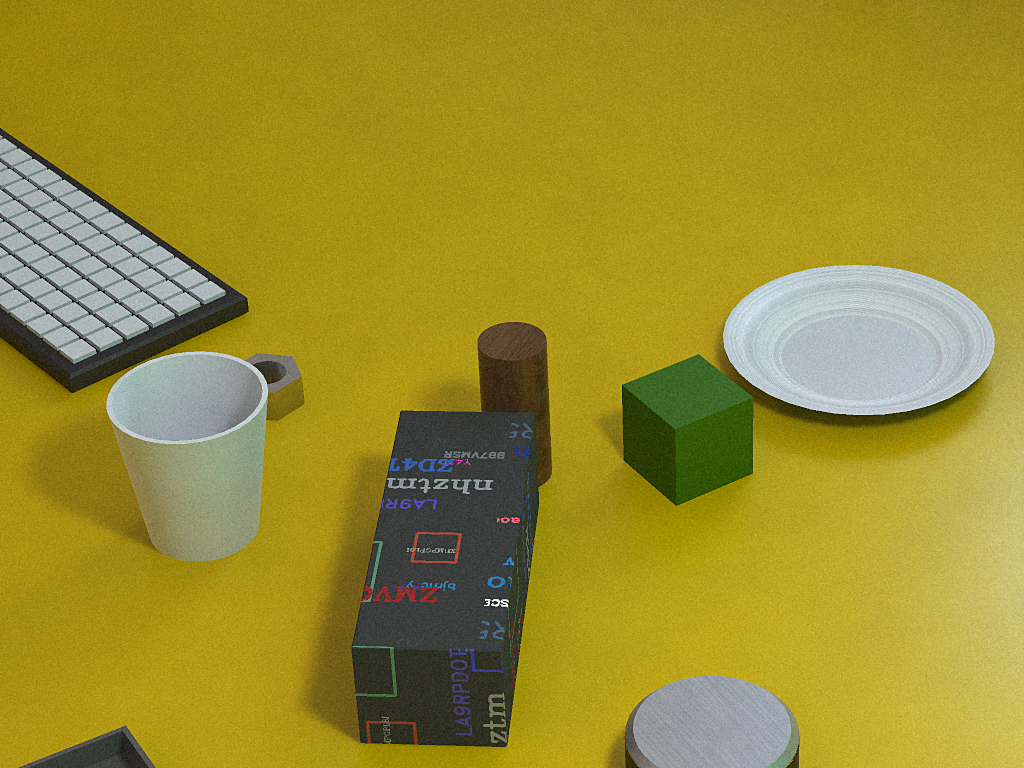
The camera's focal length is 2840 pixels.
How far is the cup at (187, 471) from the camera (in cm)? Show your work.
True size ≈ 11.5 cm
Endpoints: (187, 352), (187, 560)
Size in pixels = 560 − 352 = 208 px
Distance from the camera = focal length × true size / size in pixels = 2840 × 11.5 / 208 = 157.0 cm
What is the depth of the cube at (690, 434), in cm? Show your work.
True size ≈ 7.4 cm
Endpoints: (664, 368), (712, 489)
Size in pixels = √((712 − 664)² + (489 − 368)²) = 130 px
Distance from the camera = focal length × true size / size in pixels = 2840 × 7.4 / 130 = 161.7 cm
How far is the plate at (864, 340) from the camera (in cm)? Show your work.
True size ≈ 15.9 cm
Endpoints: (724, 340), (994, 340)
Size in pixels = 994 − 724 = 270 px
Distance from the camera = focal length × true size / size in pixels = 2840 × 15.9 / 270 = 167.2 cm
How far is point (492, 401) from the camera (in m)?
1.574
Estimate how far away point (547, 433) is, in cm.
159.5
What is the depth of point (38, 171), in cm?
189.2
